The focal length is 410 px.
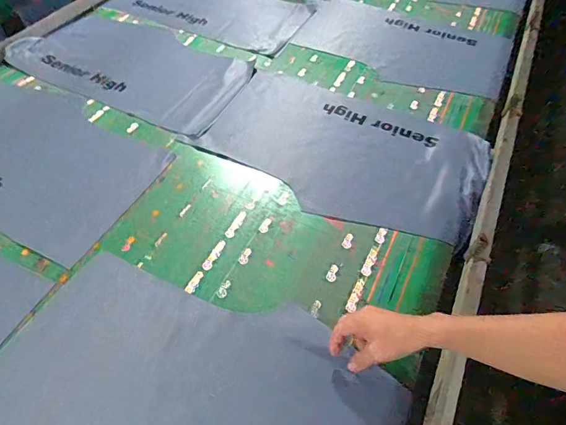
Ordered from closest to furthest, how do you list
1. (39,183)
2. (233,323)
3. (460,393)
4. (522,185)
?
(460,393) < (233,323) < (522,185) < (39,183)

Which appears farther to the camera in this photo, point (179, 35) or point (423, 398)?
point (179, 35)

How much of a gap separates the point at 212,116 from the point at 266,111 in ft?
0.436

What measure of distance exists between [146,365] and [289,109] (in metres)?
0.661

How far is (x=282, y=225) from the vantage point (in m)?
0.785

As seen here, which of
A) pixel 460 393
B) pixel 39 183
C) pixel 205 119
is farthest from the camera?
pixel 205 119

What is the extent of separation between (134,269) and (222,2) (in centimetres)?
98.6

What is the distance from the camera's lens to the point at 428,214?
824mm

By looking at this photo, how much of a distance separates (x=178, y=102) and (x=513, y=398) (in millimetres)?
929

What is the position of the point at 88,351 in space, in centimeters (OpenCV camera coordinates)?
(-29.8, 21.3, 63.4)

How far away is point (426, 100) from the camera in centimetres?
105.1

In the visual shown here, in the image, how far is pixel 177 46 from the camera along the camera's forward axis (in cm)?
116.6

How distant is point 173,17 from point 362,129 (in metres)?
0.791

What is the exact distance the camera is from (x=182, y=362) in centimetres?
62.4

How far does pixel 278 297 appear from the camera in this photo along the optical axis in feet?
2.266

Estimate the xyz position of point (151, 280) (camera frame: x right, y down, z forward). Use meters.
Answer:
(-0.223, 0.116, 0.700)

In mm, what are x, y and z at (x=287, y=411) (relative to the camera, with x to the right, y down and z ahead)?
(6, 286, 595)

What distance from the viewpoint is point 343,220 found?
0.796 metres

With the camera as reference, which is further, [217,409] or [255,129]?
[255,129]

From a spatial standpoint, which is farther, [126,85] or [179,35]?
[179,35]

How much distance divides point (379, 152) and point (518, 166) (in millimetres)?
275

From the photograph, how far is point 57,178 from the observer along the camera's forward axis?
885 millimetres

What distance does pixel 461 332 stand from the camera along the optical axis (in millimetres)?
540
